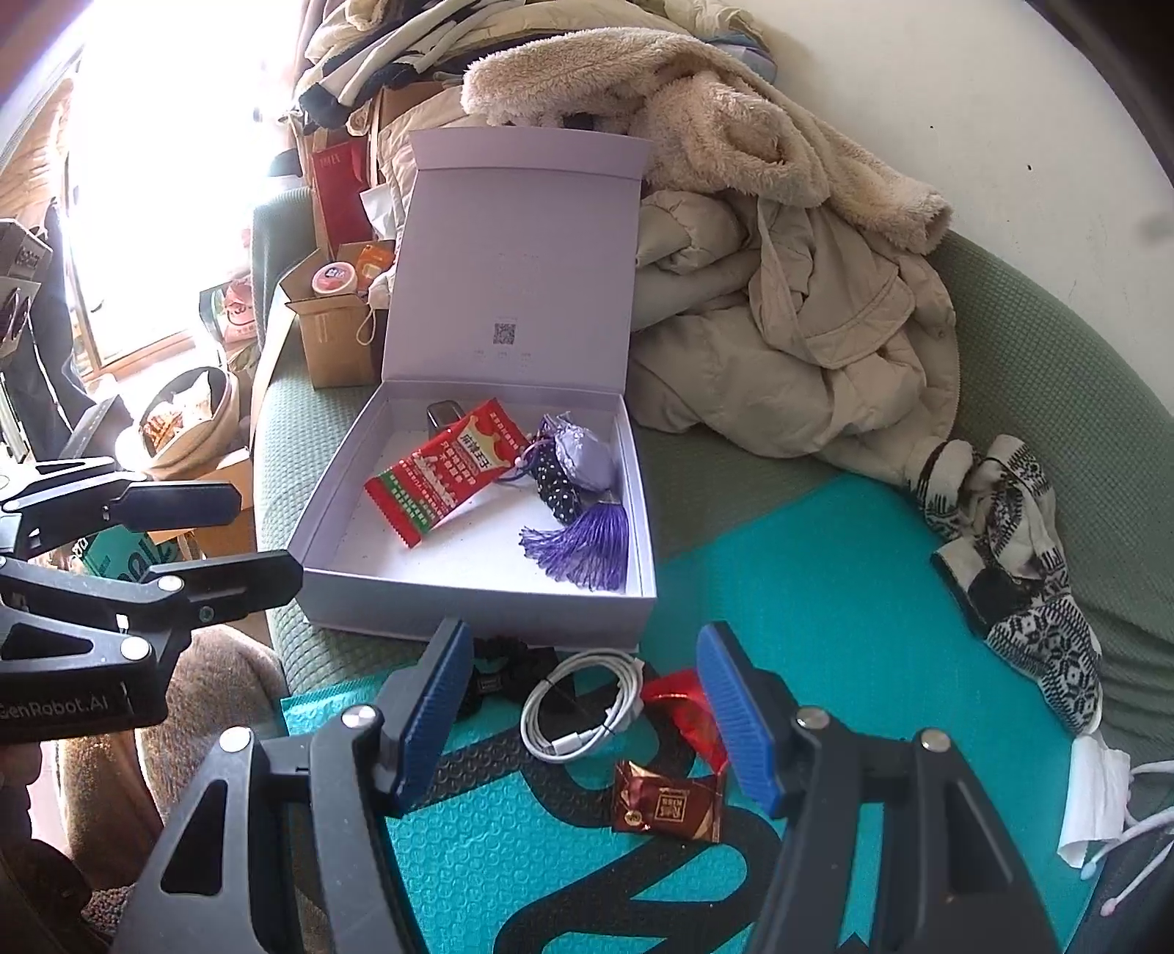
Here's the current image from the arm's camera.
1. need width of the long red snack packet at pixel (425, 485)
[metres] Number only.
0.054
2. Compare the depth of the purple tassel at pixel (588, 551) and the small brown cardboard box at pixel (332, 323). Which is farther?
small brown cardboard box
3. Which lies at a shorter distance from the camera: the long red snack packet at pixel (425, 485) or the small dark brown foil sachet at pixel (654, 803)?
small dark brown foil sachet
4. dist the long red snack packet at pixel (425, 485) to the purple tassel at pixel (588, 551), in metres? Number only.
0.130
